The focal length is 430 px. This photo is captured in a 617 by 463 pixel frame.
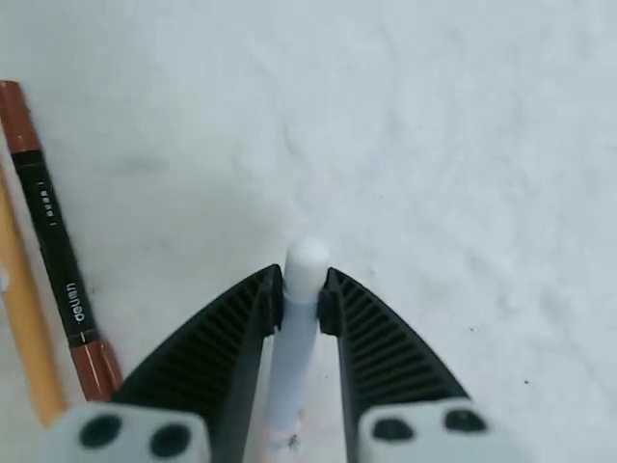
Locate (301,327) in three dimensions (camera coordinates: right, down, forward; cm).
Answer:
(-0.5, 3.0, 13.7)

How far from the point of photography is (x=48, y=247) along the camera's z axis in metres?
0.178

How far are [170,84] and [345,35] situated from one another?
69 millimetres

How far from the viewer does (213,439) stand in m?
0.081

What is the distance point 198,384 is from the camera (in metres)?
0.090

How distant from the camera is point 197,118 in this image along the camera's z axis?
169 millimetres

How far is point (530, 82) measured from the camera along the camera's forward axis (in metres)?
0.159

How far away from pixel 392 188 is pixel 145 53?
10.9cm

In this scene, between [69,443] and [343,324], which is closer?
[69,443]

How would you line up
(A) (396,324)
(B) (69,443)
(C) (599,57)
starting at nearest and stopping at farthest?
(B) (69,443), (A) (396,324), (C) (599,57)

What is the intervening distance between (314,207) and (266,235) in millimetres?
22

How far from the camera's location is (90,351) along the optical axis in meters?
0.184

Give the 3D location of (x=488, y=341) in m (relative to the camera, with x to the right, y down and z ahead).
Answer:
(0.069, 0.045, 0.178)

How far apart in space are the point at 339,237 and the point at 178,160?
2.79 inches

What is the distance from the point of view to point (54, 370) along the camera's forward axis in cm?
19.1

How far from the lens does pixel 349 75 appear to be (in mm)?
160

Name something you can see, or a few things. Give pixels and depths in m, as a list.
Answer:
- marker (53,261): 0.179 m
- white pen (301,319): 0.136 m

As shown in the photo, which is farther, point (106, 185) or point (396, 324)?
point (106, 185)
